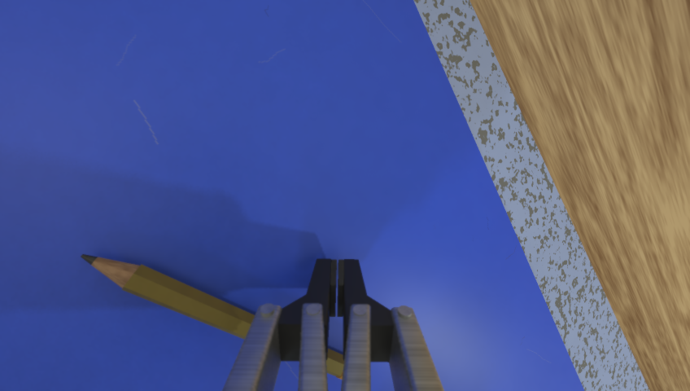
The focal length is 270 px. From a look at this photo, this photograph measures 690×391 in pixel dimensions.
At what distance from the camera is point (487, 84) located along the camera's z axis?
190 mm

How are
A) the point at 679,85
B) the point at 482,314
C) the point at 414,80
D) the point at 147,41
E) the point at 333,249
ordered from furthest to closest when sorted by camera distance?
1. the point at 679,85
2. the point at 482,314
3. the point at 414,80
4. the point at 333,249
5. the point at 147,41

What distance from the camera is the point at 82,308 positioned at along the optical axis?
0.301ft

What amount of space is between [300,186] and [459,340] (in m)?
0.141

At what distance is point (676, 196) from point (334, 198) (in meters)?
0.587

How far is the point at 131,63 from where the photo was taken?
0.098m

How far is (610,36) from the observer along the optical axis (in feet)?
1.163

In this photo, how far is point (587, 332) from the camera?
0.253 metres

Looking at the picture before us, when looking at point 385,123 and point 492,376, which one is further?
point 492,376

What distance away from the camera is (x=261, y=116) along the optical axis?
0.118m

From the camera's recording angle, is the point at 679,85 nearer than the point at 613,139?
Yes

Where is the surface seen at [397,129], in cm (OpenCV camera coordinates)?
(2.9, -3.6, 15.1)

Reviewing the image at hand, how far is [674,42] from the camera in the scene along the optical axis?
32.2cm

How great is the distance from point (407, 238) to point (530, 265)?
0.417ft

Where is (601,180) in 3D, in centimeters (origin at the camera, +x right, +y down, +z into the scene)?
(44.9, -2.6, 48.1)

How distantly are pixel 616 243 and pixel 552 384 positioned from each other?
1.615ft

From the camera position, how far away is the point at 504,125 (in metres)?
0.198
